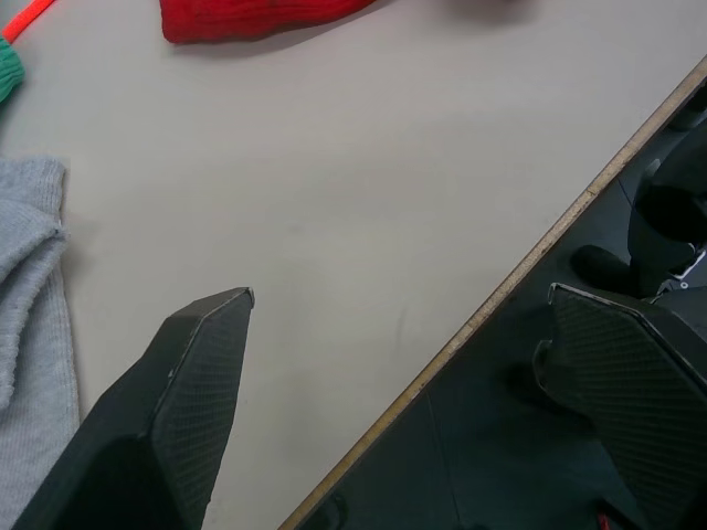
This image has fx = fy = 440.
Prompt: Which is further into the scene, the spot at column 620, row 430 or the spot at column 555, row 181? Tell me briefly.
Response: I'd go with the spot at column 555, row 181.

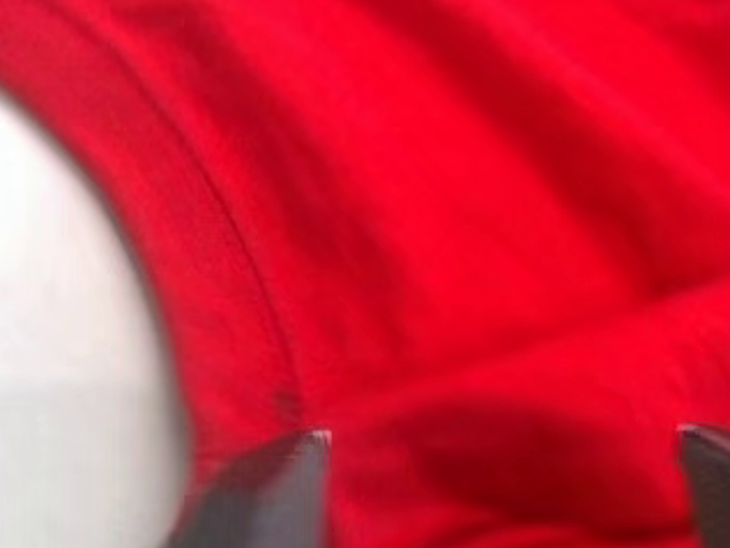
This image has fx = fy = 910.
Prompt: Which is further into the scene, the spot at column 692, row 309 or the spot at column 535, row 422? Tell me briefly.
Response: I'd go with the spot at column 692, row 309.

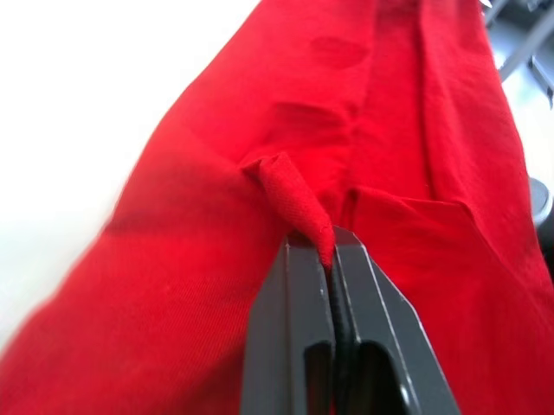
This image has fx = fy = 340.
Prompt: Which is further into the scene, the spot at column 273, row 141 or the spot at column 295, row 181? Tell me briefly.
Response: I'd go with the spot at column 273, row 141.

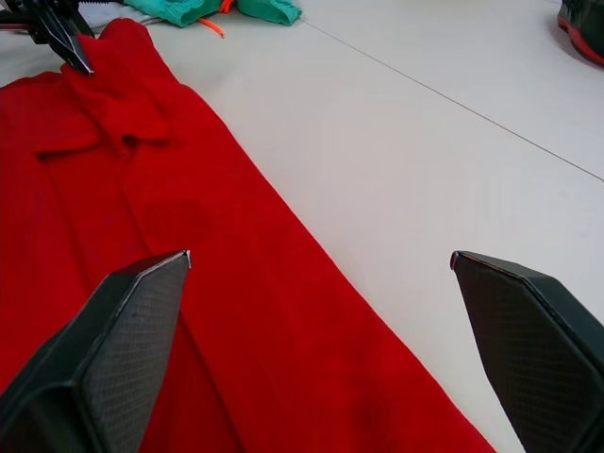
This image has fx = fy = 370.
Prompt: Which is further into the scene, the spot at column 564, row 155 or the spot at column 212, row 337? Tell me briefly.
Response: I'd go with the spot at column 564, row 155.

